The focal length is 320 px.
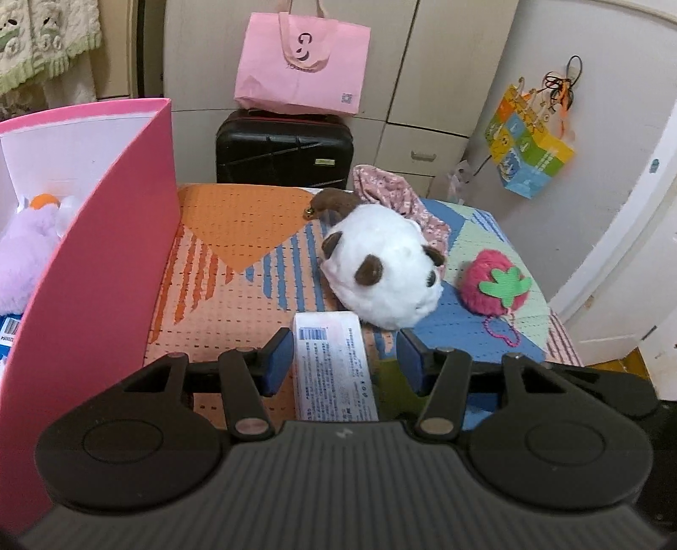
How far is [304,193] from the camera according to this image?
31.7 cm

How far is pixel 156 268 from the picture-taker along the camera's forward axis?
19.1 cm

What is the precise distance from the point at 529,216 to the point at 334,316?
2.681 ft

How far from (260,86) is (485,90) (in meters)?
0.762

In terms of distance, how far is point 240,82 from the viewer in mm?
656

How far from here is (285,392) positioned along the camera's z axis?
17.3cm

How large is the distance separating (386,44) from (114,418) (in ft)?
3.259

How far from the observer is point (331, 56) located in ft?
2.211

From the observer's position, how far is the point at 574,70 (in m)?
0.543

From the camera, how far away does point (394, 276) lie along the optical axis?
0.171 metres

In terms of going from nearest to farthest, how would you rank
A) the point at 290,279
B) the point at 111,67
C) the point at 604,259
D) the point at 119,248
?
the point at 119,248, the point at 290,279, the point at 604,259, the point at 111,67

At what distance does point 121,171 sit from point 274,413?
0.152 meters

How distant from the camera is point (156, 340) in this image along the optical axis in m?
0.173

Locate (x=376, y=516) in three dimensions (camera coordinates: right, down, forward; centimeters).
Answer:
(0.5, 3.8, 3.6)

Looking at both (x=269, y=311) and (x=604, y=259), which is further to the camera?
(x=604, y=259)

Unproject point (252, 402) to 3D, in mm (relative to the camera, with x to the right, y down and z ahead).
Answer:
(-22, 34, 69)

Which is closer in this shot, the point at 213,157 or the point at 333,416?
the point at 333,416

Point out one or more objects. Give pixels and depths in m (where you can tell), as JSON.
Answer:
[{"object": "pink bag", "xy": [301, 64], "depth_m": 0.670}, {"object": "floral cloth", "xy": [398, 203]}, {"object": "white panda plush", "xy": [381, 271], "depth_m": 0.169}, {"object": "white door", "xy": [638, 285]}, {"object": "purple plush", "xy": [26, 254]}, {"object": "white tissue pack", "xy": [334, 364], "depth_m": 0.169}]
